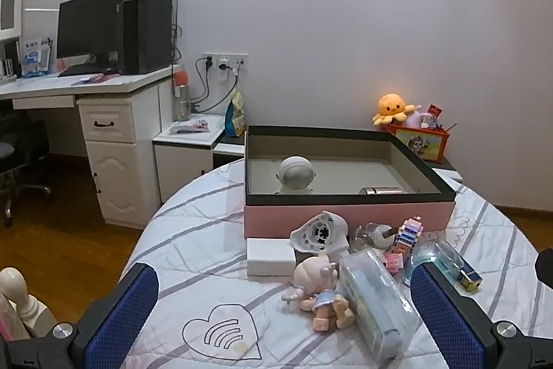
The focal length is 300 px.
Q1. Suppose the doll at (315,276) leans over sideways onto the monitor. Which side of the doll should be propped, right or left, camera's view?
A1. left

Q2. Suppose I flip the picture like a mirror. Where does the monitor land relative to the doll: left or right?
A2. right

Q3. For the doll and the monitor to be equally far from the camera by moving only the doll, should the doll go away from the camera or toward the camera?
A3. away from the camera

